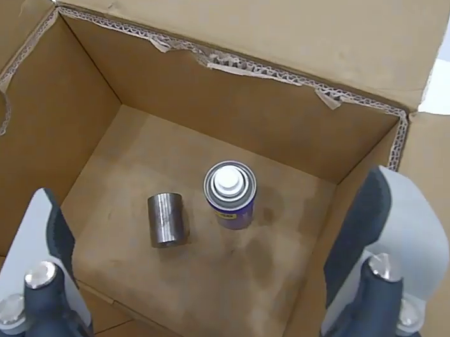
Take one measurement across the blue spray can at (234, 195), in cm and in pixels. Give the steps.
Physical size ~ 4.1 cm
Edges: (204, 195), (256, 195)
Size in the image = 256 - 204 = 52 px
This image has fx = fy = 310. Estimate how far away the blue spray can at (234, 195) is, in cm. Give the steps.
Distance from the camera = focal length * physical size / size in the image = 310 * 4.1 / 52 = 24.4 cm
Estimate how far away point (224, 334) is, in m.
0.307
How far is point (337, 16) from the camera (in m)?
0.217
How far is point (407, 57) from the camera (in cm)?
20.3
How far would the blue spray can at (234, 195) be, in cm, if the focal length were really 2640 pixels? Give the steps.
Distance from the camera = focal length * physical size / size in the image = 2640 * 4.1 / 52 = 208.2 cm
